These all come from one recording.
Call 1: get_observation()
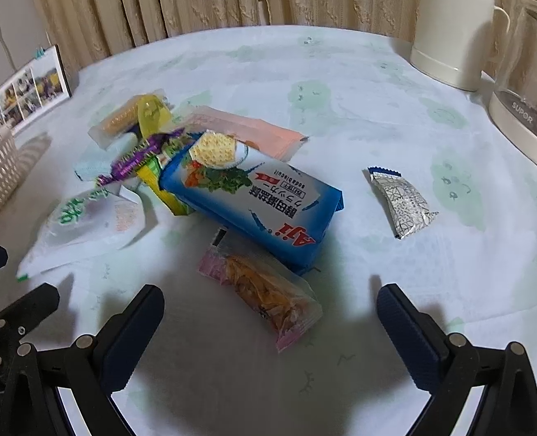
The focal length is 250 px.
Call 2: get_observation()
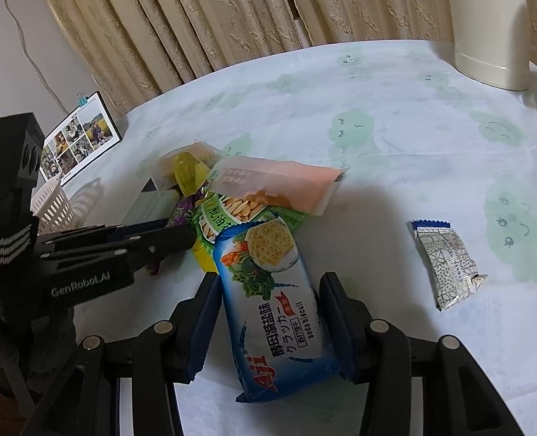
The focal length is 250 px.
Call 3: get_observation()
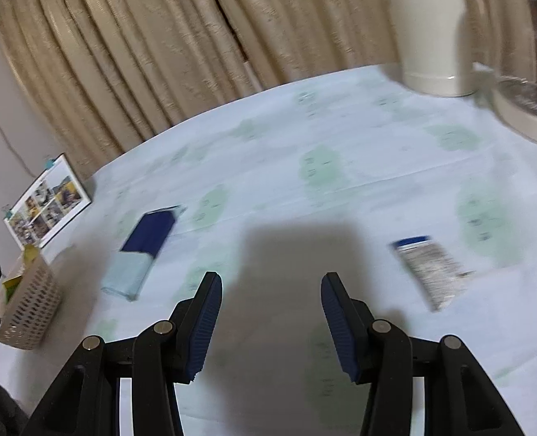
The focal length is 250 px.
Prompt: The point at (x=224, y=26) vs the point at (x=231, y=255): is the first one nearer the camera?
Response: Nope.

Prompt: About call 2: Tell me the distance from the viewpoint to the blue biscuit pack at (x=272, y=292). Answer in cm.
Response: About 10.3 cm.

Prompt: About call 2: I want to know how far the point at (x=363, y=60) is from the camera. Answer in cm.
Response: About 31.6 cm.

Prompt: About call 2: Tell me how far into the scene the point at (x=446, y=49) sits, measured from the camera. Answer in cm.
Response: About 26.4 cm.

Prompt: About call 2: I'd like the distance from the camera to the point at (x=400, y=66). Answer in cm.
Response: About 27.7 cm.

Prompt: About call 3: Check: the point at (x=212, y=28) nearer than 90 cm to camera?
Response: Yep.

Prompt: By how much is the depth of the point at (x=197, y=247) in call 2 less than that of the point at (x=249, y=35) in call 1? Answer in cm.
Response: 18.8 cm.

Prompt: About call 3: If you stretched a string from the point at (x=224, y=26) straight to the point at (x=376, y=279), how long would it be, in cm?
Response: About 83.8 cm.

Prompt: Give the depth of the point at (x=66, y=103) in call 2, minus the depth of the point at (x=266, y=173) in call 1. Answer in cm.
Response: 72.5 cm.

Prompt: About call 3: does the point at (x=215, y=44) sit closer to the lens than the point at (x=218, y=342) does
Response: Nope.

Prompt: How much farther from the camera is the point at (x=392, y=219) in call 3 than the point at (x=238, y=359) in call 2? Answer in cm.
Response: 7.6 cm.

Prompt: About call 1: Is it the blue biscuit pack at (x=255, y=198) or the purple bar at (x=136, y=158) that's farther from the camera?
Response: The purple bar.

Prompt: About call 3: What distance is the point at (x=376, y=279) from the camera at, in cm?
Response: About 13.9 cm.

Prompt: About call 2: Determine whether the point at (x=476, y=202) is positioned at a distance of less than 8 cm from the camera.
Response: Nope.

